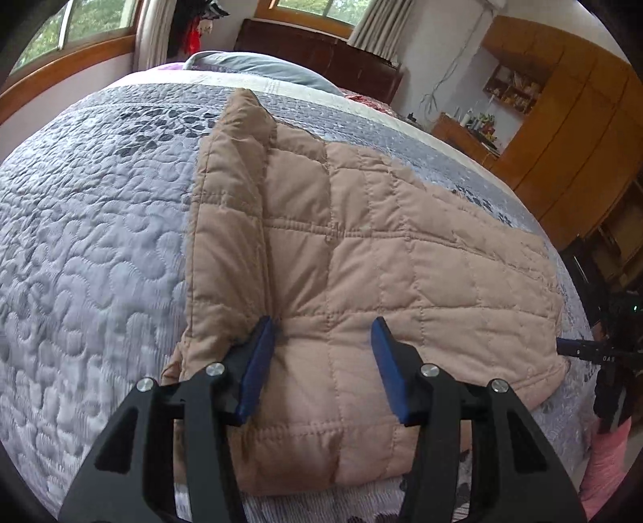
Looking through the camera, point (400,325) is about thirteen centimetres away.
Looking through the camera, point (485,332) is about fourteen centimetres away.
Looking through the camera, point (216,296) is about nine centimetres away.
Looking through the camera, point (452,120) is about two hundred twenty-six centimetres away.
